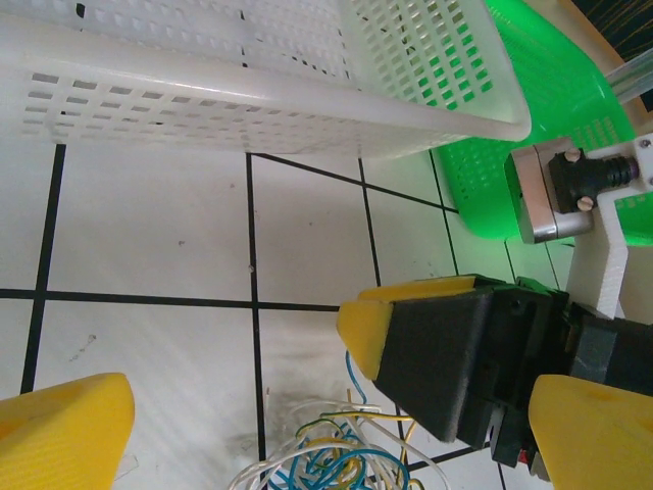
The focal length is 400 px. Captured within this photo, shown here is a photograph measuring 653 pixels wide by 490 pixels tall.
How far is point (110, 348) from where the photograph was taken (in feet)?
0.574

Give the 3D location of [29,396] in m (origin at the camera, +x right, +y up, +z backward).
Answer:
(-0.057, -0.029, -0.077)

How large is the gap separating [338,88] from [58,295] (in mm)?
145

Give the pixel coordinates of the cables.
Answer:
(327, 464)

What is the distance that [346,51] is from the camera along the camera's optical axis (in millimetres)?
357

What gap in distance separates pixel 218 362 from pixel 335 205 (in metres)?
0.138

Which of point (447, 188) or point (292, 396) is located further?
point (447, 188)

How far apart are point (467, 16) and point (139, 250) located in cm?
29.2

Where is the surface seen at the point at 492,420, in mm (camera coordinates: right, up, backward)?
(64, -66, -154)

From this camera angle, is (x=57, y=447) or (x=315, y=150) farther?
(x=315, y=150)

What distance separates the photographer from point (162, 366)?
0.608ft

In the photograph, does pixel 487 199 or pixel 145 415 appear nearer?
pixel 145 415

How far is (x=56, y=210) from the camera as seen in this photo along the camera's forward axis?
0.180m

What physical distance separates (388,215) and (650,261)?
0.536 m

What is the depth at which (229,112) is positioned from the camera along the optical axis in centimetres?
16.6

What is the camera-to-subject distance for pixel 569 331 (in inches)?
5.41

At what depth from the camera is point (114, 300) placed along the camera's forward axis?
0.182 m

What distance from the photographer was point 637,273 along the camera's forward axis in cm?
62.1
